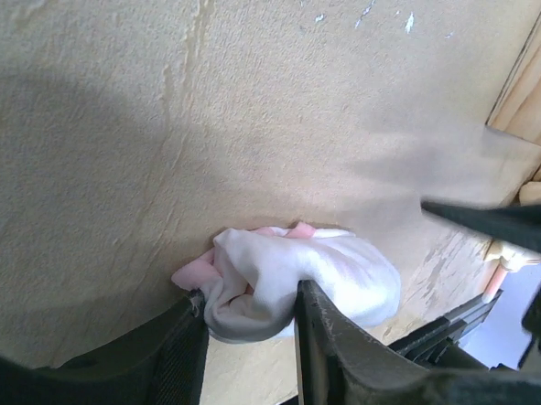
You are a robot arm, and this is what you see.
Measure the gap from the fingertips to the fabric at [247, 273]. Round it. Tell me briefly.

About 2 centimeters from the fabric at [247, 273].

